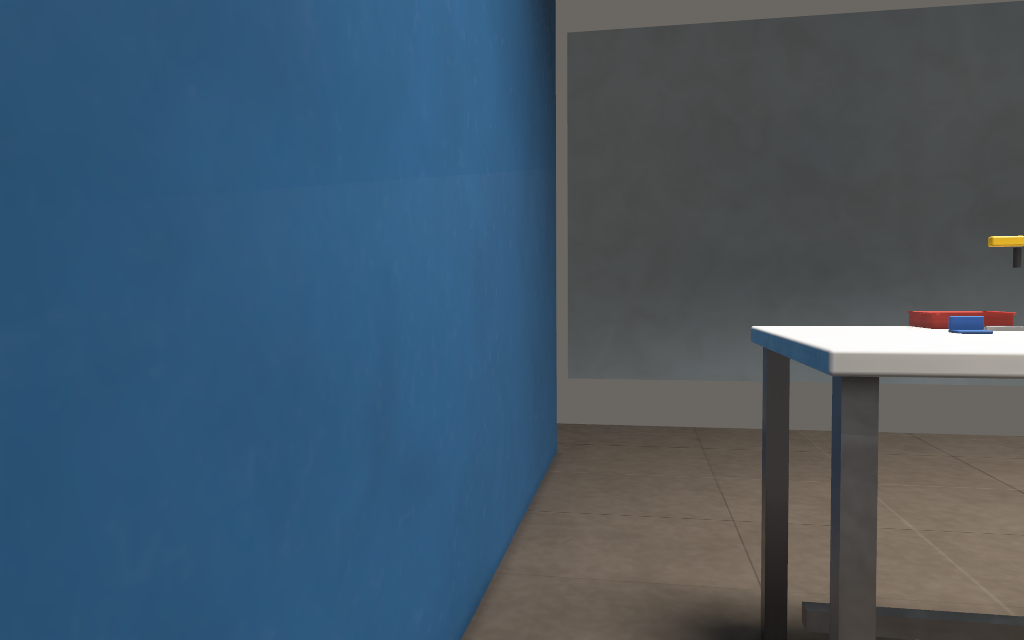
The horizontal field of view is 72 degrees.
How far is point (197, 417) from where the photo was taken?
0.669 metres

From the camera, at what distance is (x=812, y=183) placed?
20.794ft

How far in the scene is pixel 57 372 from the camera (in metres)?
0.508

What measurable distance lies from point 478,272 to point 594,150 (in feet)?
16.773

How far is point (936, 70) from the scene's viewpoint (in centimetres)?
612.6

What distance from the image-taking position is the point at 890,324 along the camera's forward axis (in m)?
6.268

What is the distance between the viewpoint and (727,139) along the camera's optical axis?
645.1cm

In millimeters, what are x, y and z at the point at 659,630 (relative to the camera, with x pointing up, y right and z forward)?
(-754, 358, 1714)

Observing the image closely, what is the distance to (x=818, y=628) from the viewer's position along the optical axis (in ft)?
4.353

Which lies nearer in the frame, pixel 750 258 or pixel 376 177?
pixel 376 177

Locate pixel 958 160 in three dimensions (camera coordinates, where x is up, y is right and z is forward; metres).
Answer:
(1.383, 3.873, 6.122)

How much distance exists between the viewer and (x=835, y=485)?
104.7 cm

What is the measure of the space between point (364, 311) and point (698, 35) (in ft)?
20.603

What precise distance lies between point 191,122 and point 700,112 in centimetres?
640.4

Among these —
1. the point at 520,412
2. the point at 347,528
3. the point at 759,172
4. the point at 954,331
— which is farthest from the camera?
the point at 759,172

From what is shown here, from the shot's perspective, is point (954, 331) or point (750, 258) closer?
point (954, 331)

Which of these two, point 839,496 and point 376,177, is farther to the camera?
point 376,177

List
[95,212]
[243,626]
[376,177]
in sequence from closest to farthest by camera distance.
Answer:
[95,212] < [243,626] < [376,177]

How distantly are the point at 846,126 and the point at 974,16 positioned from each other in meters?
1.351

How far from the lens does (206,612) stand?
2.243ft

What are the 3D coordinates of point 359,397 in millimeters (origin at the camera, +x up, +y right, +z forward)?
(-116, -229, 1059)

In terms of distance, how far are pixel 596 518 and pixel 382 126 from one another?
6.006 feet

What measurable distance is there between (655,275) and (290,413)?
6.006 m
